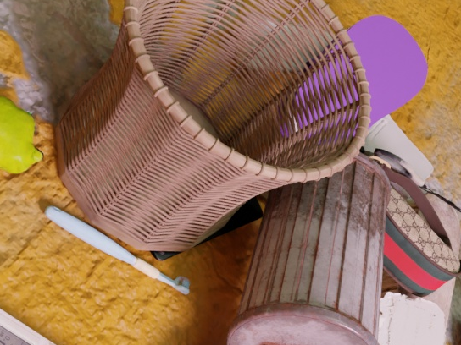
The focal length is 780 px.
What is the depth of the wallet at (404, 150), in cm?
102.3
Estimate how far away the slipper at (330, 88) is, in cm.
86.0
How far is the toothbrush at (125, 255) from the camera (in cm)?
69.2
